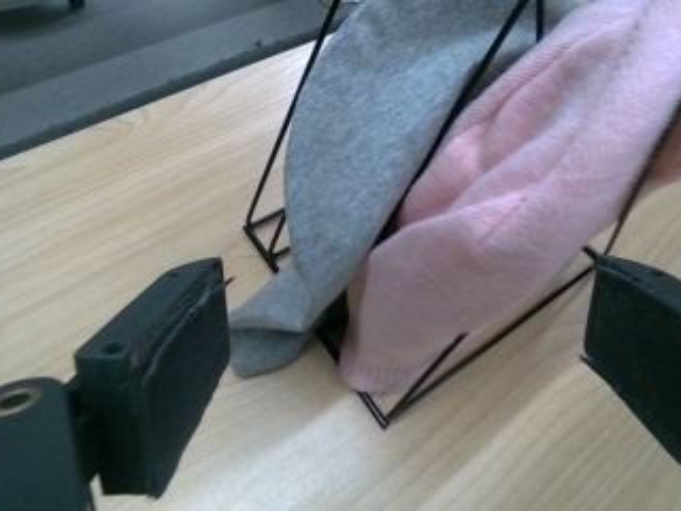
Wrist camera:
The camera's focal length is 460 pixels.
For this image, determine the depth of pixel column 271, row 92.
40.2 centimetres
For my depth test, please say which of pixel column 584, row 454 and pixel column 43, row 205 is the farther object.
pixel column 43, row 205
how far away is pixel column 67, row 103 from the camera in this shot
126.0 centimetres
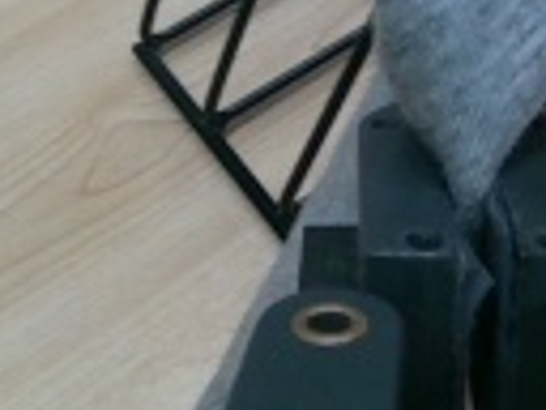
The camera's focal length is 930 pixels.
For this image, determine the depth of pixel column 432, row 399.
7.9 centimetres
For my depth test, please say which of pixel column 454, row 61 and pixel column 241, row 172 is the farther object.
pixel column 241, row 172
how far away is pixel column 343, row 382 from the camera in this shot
6.6 centimetres
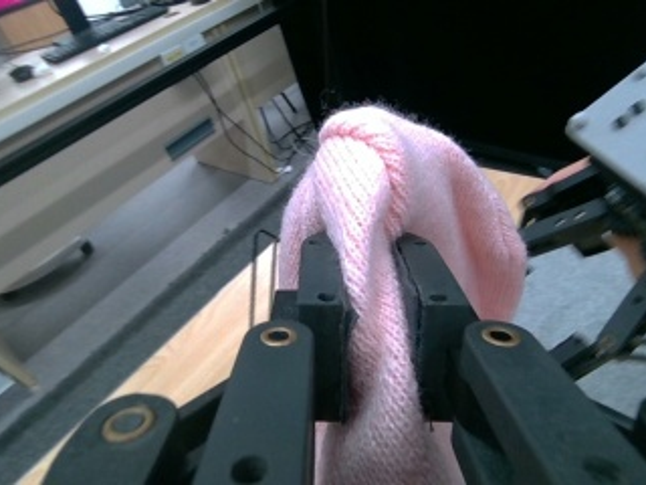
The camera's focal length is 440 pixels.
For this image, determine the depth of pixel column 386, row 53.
156.5 centimetres
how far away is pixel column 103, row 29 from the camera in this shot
145.2 centimetres
